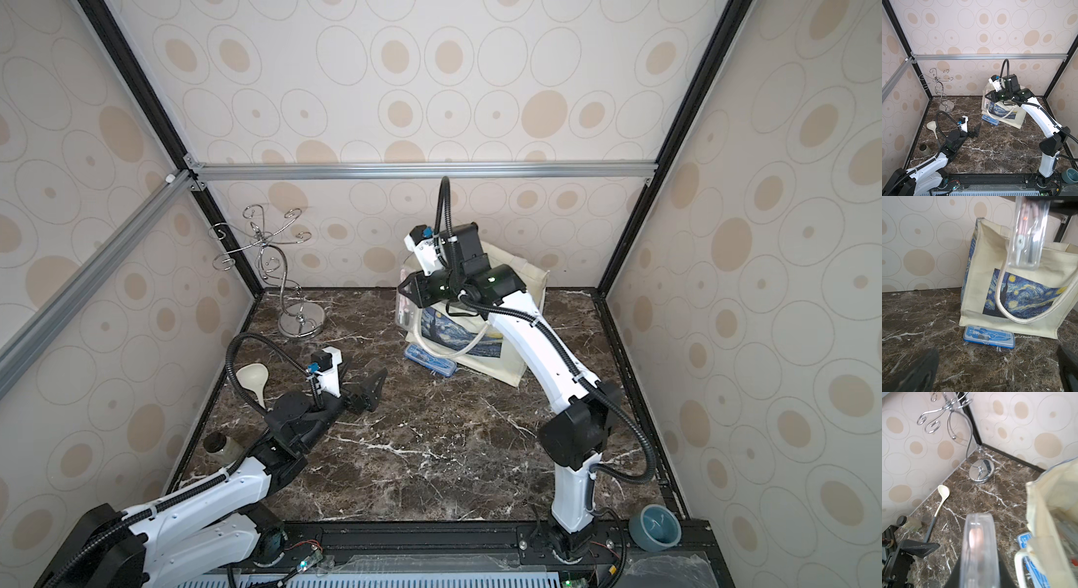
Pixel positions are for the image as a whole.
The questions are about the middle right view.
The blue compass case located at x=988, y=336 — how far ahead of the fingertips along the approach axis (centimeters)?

Roughly 19.4 centimeters.

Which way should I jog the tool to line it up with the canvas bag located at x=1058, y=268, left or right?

I'd say right.

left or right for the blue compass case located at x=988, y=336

Should be left.

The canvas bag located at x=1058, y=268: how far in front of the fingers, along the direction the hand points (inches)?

Roughly 8.4 inches.

